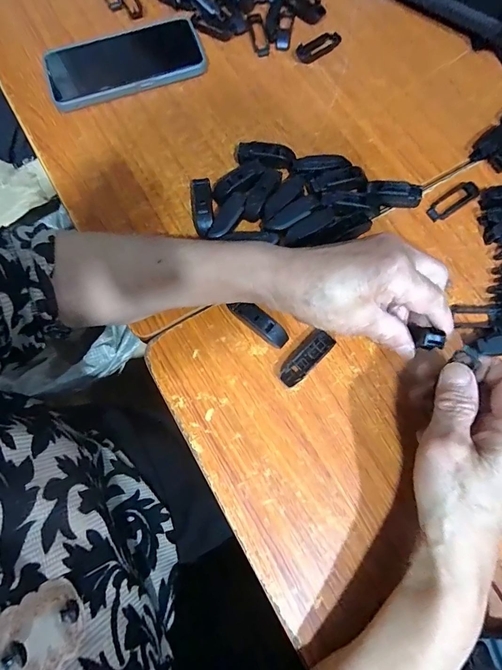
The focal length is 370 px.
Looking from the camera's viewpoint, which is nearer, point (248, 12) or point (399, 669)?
point (399, 669)

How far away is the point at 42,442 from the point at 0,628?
105mm

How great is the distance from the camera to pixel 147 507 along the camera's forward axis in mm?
334

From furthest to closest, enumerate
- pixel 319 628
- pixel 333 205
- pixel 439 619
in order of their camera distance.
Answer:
pixel 333 205, pixel 319 628, pixel 439 619

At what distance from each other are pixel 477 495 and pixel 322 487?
11.3 centimetres

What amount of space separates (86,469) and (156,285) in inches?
5.70

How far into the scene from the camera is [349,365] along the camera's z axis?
1.032 ft

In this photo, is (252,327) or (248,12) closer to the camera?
(252,327)

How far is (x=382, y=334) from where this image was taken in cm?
27.6

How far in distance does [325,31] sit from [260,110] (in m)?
0.130

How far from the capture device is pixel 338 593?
0.271 metres

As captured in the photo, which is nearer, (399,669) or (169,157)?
(399,669)

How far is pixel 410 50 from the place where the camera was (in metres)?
0.416

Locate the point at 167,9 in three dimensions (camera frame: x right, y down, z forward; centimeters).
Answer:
(-9.8, -37.9, 43.0)

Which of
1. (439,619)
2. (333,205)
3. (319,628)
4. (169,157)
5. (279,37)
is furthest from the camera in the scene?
(279,37)

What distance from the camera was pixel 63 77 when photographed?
39.1 centimetres

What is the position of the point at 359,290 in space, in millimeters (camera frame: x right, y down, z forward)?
(73, -30, 247)

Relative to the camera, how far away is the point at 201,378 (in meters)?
0.311

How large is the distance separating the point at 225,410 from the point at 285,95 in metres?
0.335

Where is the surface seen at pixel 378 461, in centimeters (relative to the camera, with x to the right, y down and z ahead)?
(10.2, 10.1, 29.5)

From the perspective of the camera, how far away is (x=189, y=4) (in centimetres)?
42.5

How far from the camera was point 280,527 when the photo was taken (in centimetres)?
28.2

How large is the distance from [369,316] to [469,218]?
0.183 meters
